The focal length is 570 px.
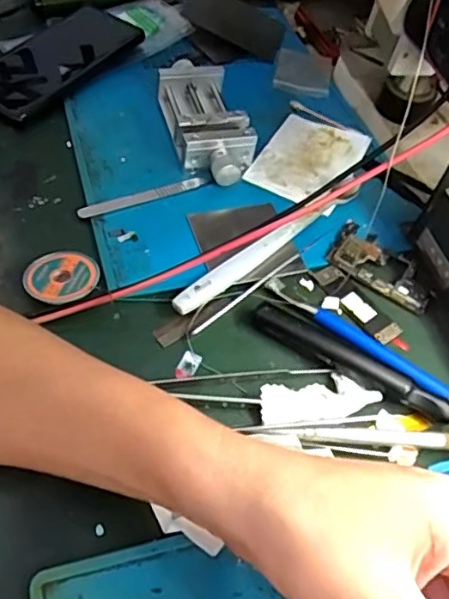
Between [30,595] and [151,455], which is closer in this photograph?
[151,455]

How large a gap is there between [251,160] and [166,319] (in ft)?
0.52

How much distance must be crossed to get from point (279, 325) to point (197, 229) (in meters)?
0.10

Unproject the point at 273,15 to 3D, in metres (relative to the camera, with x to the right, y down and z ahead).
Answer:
(0.053, -0.305, 0.607)

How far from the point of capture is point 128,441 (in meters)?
0.23

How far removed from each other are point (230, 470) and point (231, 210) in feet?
0.79

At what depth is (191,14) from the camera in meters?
0.55

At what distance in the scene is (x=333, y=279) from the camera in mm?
397

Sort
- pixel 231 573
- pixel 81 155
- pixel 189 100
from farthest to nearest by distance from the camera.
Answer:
pixel 189 100
pixel 81 155
pixel 231 573

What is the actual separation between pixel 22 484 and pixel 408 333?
247mm

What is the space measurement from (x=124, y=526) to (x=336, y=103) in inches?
15.47

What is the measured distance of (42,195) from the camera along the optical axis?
402mm

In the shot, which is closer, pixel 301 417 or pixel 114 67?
pixel 301 417

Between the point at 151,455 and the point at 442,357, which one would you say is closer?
the point at 151,455

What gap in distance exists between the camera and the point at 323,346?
1.147ft

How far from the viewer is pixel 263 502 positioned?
0.21m

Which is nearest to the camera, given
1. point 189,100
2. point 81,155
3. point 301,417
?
point 301,417

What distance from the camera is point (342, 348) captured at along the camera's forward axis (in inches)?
13.87

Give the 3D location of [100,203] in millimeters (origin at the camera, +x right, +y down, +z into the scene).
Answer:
(-88, -68, 400)

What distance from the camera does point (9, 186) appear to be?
0.40 metres

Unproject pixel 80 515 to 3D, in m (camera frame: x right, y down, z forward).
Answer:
(-0.070, 0.104, 0.281)

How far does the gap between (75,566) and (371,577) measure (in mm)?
135

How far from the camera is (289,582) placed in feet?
0.70
